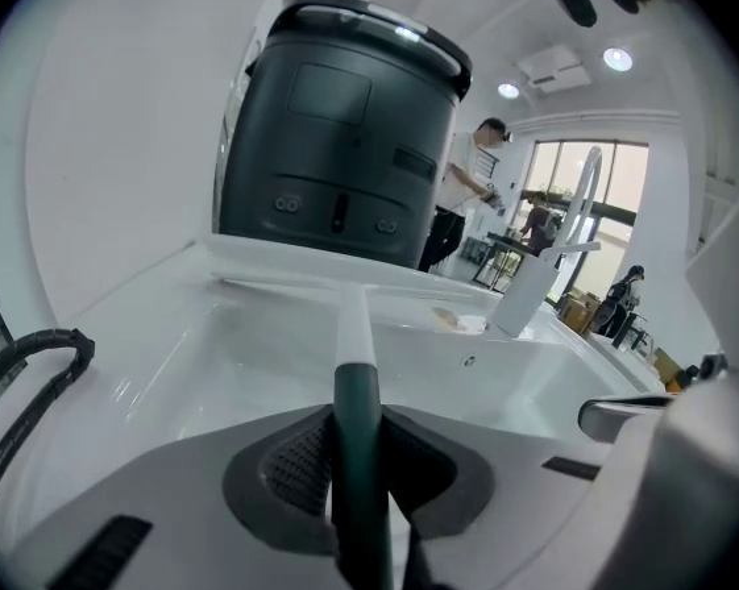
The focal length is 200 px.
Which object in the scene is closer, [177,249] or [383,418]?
[383,418]

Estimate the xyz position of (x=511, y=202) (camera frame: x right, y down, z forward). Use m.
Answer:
(3.930, -2.586, 4.694)

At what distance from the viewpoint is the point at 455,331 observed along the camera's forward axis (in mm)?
219

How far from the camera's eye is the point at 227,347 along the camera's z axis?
0.15 metres

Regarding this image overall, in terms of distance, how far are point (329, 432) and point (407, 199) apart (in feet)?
1.59

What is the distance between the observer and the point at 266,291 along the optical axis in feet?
0.54

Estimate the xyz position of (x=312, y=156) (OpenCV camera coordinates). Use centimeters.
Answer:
(-10.9, -28.3, 35.1)

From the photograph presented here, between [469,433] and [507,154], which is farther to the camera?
[507,154]

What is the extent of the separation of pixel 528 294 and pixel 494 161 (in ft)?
21.39

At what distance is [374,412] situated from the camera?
0.09 metres

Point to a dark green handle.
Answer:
(353, 369)

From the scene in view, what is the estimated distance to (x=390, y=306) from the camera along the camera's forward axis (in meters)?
0.22

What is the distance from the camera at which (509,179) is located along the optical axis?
14.886ft

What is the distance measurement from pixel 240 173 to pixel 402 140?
1.159ft

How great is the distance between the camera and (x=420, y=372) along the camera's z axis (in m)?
0.22

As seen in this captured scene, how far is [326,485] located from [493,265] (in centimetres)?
358.5

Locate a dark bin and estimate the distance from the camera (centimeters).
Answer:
[337, 145], 35.2 centimeters

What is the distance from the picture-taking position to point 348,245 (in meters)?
0.45

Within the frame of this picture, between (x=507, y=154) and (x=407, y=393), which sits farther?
(x=507, y=154)

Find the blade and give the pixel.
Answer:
[285,286]
